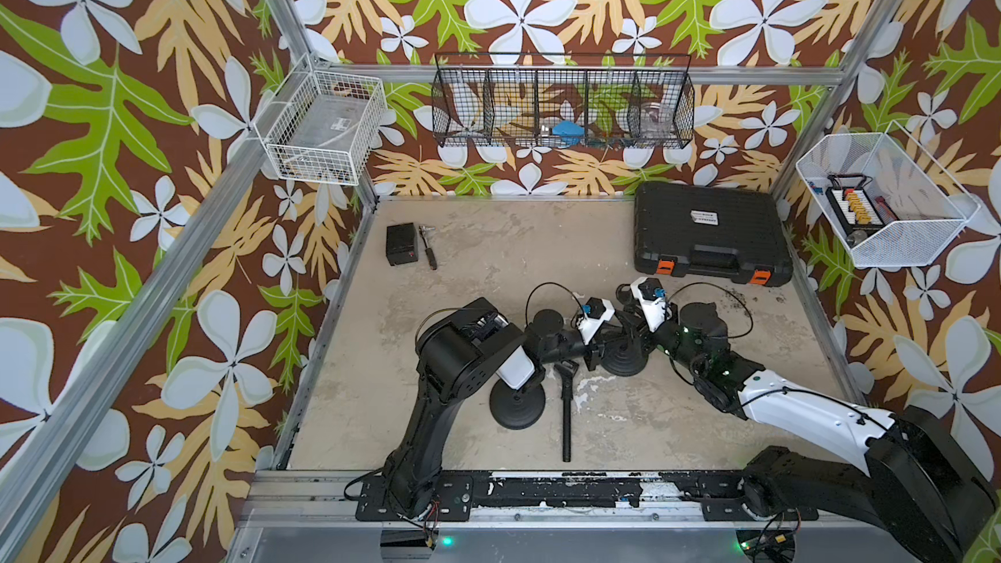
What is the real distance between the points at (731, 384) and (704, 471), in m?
0.277
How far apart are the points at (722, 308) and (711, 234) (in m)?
0.193
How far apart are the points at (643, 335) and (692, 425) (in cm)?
26.1
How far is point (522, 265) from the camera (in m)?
1.086
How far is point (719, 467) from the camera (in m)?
0.795
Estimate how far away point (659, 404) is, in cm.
86.7
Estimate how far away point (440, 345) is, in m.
0.558
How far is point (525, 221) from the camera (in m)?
1.181
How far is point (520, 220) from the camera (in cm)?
118.3
